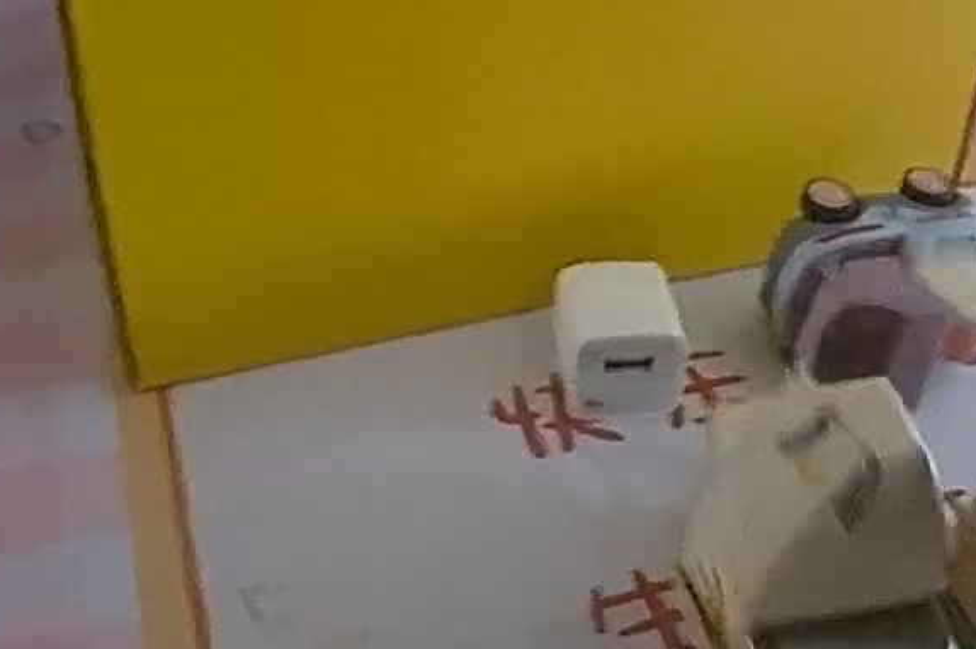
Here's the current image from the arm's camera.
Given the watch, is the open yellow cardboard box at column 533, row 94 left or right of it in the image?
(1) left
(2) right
1
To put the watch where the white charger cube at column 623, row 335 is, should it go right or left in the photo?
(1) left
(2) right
1
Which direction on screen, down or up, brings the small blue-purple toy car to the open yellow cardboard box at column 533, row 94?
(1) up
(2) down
1
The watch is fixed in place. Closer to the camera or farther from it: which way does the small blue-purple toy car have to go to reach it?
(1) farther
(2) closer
2
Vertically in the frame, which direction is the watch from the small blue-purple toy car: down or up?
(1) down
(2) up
1
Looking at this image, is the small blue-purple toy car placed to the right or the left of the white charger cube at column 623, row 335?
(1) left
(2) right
2
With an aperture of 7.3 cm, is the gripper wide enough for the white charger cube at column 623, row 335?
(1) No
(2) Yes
2
